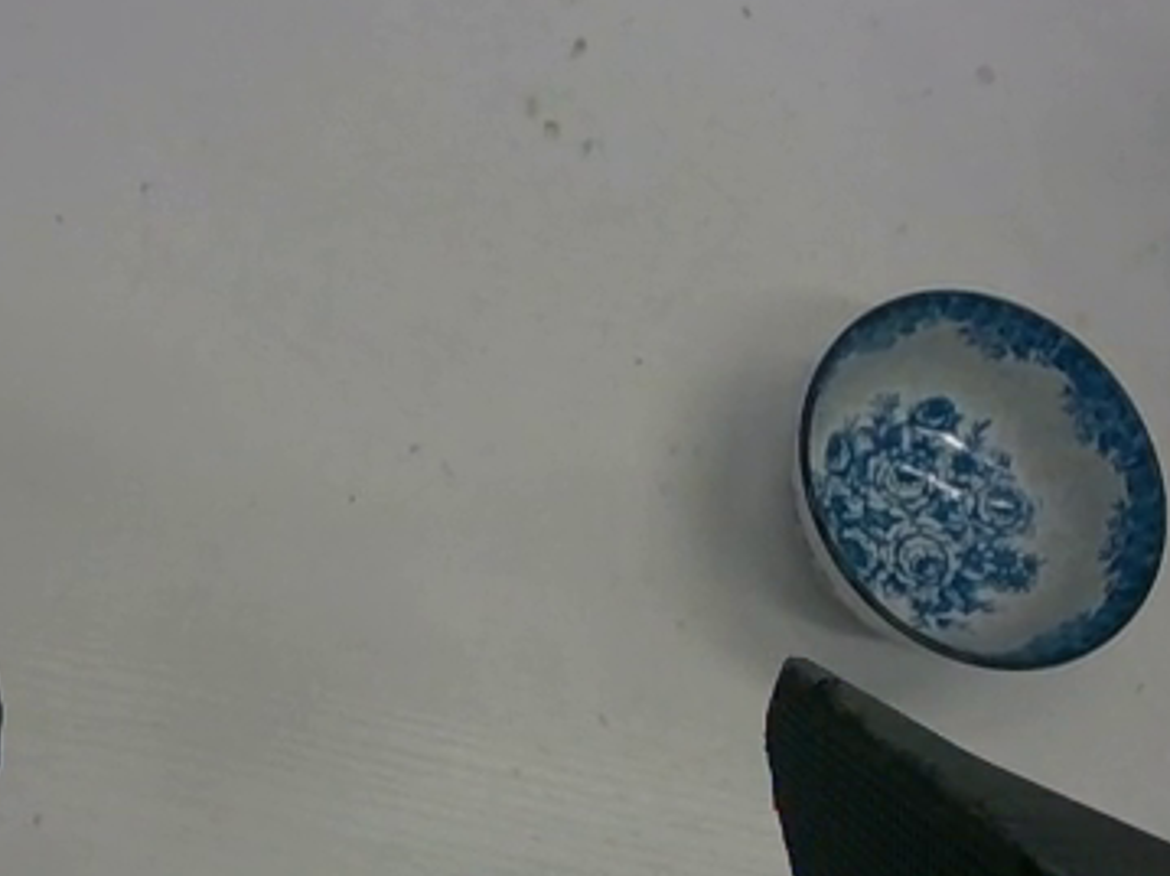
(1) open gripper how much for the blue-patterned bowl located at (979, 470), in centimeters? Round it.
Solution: 11 centimeters
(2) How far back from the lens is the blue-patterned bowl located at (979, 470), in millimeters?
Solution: 417 millimeters
